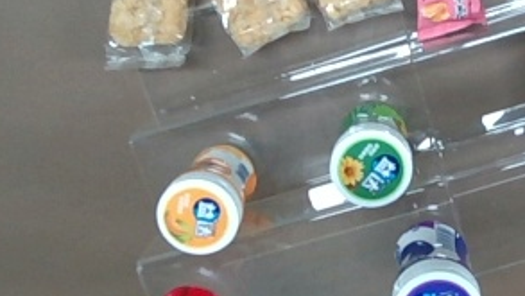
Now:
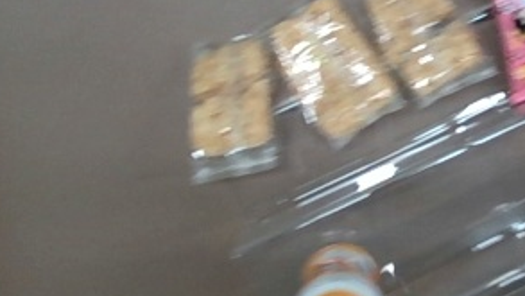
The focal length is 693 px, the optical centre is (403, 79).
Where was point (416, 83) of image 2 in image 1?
[325, 7]
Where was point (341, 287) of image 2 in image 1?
[202, 186]
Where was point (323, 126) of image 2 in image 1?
[232, 34]
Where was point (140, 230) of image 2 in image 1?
[63, 103]
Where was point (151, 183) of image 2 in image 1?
[76, 62]
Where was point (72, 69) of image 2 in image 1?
out of view
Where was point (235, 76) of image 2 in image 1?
out of view
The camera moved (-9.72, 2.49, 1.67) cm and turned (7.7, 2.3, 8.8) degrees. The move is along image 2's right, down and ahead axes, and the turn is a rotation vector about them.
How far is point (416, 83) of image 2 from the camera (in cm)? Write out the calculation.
Match in image 1: (325, 7)
Lens distortion: small
Without the rotation = (325, 7) rotated by (-7.7, -2.3, -8.8) degrees = (294, 115)
Shift in x = 294 - 416 = -122 px
Pixels from centre = 294 - 403 = -109 px
Depth = (focal length * move right - pixels from centre * move ahead) / shift = (693 * (-9.72) - (-109) * 1.67) / (-122) = (-6735.96 - (-182.03)) / (-122) = -6553.93 / (-122) = 53.7 cm
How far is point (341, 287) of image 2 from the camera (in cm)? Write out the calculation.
Match in image 1: (202, 186)
Lens distortion: small
Without the rotation = (202, 186) rotated by (-7.7, -2.3, -8.8) degrees = (191, 319)
Shift in x = 191 - 341 = -150 px
Pixels from centre = 191 - 403 = -212 px
Depth = (focal length * move right - pixels from centre * move ahead) / shift = (693 * (-9.72) - (-212) * 1.67) / (-150) = (-6735.96 - (-354.04)) / (-150) = -6381.92 / (-150) = 42.5 cm
